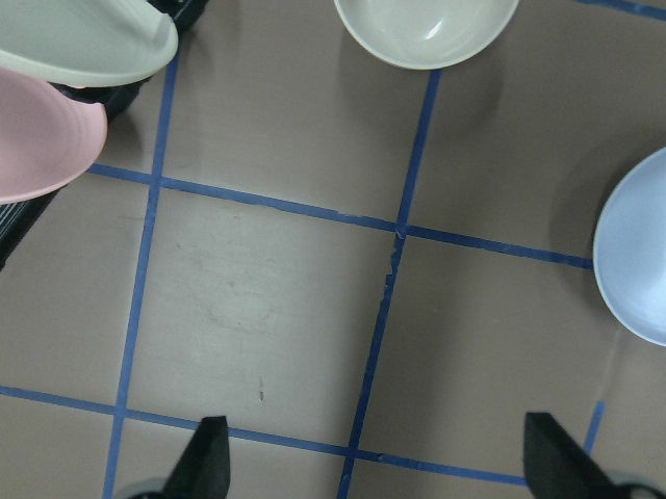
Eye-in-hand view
> Checking: how far is pixel (x=466, y=468) from my camera right now in inches? No need to be exact. Answer in a sentence.
That's 20 inches.
> Checking: how far is pixel (x=122, y=204) from my camera right now in inches? No need to be exact. Answer in a sentence.
That's 18 inches.
> Checking: how far is pixel (x=565, y=406) from my camera right now in inches? No need to be exact. Answer in a sentence.
That's 20 inches.
